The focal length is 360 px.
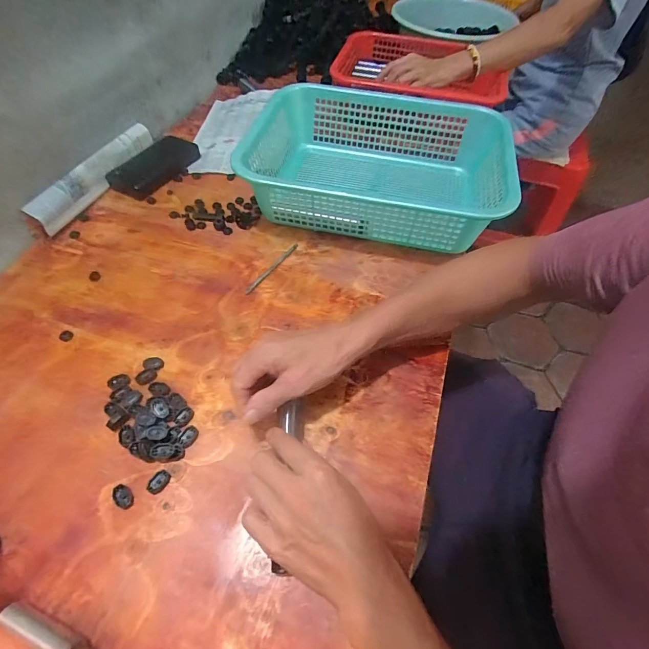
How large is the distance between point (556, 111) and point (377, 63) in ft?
1.666

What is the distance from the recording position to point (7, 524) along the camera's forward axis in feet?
1.059

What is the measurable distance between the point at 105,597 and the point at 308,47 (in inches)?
42.43

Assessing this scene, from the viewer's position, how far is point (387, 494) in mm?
345

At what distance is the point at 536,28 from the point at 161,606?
3.254ft

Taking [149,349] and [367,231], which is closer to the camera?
[149,349]

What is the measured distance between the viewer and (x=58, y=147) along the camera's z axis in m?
0.516

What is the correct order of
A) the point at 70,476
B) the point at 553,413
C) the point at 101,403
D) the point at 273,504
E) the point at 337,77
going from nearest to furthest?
1. the point at 273,504
2. the point at 70,476
3. the point at 101,403
4. the point at 553,413
5. the point at 337,77

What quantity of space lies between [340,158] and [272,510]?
0.601 meters

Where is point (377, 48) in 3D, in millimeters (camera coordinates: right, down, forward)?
(114, -592, 770)

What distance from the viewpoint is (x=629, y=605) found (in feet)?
0.856

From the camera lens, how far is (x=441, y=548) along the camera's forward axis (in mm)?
454

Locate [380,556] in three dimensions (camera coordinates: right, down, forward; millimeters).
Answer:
(42, 177, 274)

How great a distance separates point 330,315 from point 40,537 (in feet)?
1.187

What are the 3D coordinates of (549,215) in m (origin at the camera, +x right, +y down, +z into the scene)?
(0.709, -0.345, 1.131)

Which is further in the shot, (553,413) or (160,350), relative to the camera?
(553,413)

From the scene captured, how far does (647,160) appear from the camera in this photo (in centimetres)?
129.4

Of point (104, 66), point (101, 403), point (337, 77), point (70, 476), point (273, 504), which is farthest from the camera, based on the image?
point (337, 77)

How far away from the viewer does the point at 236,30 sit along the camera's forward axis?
3.011 feet

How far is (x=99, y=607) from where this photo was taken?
0.294 metres

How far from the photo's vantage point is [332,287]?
1.615ft

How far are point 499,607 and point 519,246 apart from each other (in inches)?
15.95
